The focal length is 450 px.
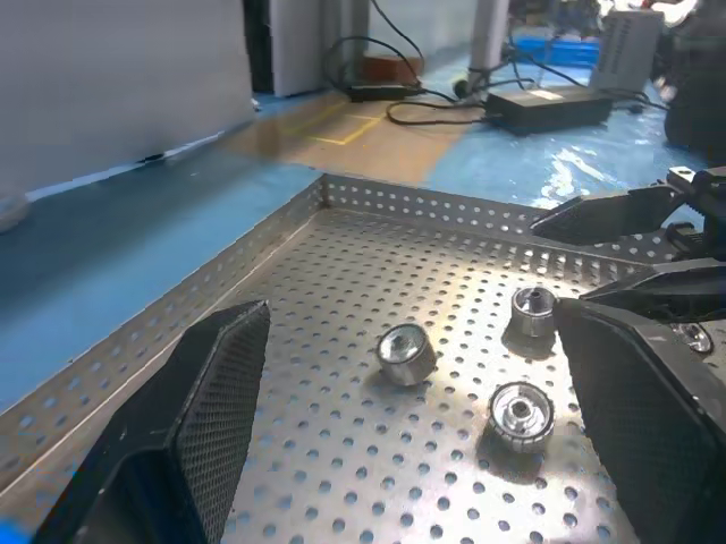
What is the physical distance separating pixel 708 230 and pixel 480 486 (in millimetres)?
173

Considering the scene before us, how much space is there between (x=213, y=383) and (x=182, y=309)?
28.1 centimetres

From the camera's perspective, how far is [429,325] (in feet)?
1.11

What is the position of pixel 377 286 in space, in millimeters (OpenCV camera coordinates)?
(10, 10, 381)

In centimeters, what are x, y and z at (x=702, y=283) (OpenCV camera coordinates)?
(14.2, 0.4, 18.6)

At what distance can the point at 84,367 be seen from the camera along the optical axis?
26.4cm

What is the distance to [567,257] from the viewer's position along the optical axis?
0.41m

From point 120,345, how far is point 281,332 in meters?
0.11

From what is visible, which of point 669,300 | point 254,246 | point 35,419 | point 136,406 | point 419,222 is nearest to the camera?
point 136,406

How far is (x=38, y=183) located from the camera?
0.52 meters

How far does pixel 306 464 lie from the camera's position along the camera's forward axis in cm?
24.2

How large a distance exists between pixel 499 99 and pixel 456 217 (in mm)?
421

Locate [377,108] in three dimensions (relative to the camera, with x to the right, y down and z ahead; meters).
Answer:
(0.023, -0.330, 0.877)

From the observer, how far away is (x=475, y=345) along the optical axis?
31.8 centimetres

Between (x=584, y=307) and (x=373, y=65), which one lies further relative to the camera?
(x=373, y=65)

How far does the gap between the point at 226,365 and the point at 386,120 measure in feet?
2.57

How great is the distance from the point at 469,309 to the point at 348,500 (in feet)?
0.58

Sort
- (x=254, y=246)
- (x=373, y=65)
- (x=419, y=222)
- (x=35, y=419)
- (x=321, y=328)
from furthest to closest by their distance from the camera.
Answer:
(x=373, y=65), (x=419, y=222), (x=254, y=246), (x=321, y=328), (x=35, y=419)

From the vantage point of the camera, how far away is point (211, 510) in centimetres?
6.8

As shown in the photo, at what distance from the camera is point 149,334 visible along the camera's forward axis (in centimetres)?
30.3

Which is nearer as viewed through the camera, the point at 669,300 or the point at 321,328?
the point at 669,300

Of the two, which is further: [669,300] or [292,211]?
[292,211]

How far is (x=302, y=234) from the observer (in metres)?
0.46
